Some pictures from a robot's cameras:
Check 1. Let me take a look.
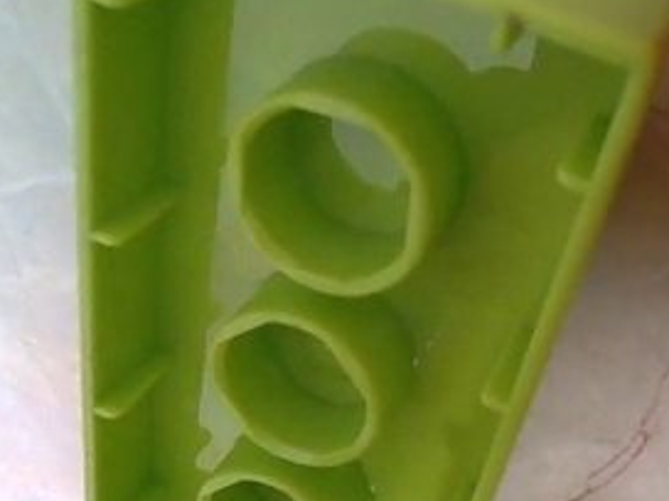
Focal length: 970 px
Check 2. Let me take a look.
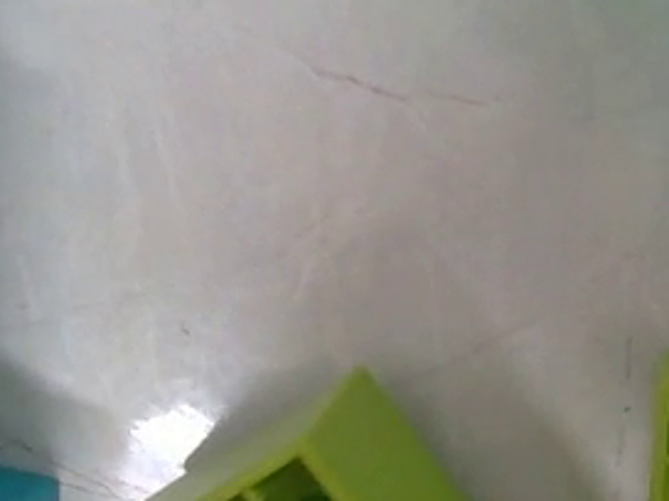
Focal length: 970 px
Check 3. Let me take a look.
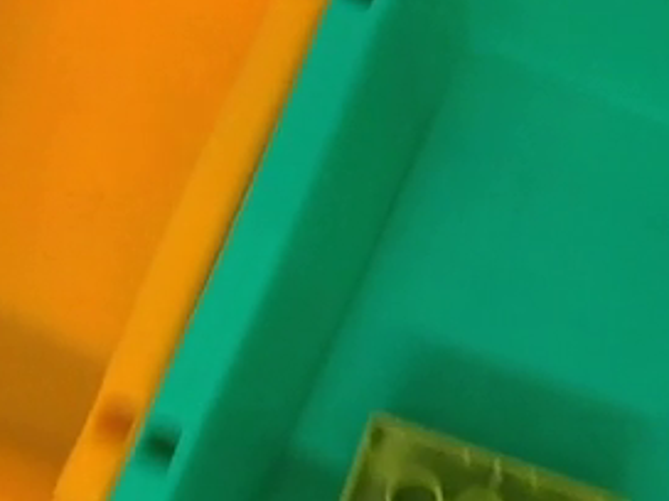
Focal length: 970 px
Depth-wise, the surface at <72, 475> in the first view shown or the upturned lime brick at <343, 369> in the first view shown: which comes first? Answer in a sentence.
From the camera's viewpoint, the closer of the surface at <72, 475> in the first view shown and the upturned lime brick at <343, 369> in the first view shown is the upturned lime brick at <343, 369> in the first view shown.
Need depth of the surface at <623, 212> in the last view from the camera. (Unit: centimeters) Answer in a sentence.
The surface at <623, 212> in the last view lies at roughly 23.9 cm from the camera.
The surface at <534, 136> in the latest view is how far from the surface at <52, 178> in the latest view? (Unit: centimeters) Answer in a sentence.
The Euclidean distance from the surface at <52, 178> in the latest view to the surface at <534, 136> in the latest view measures 12.5 cm.
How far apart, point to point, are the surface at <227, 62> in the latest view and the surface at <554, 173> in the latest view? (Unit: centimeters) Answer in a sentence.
The distance from the surface at <227, 62> in the latest view to the surface at <554, 173> in the latest view is 8.9 cm.
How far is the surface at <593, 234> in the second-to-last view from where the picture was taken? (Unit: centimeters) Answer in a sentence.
The surface at <593, 234> in the second-to-last view sits 9.4 cm from the camera.
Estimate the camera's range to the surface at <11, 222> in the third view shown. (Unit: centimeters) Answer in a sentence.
From where the picture was taken, the surface at <11, 222> in the third view shown is about 26.8 cm away.
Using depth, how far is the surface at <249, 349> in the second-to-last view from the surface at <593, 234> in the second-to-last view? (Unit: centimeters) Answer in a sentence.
The surface at <249, 349> in the second-to-last view and the surface at <593, 234> in the second-to-last view sit about 3.9 cm from each other.
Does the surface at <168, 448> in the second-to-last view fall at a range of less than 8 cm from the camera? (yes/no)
no
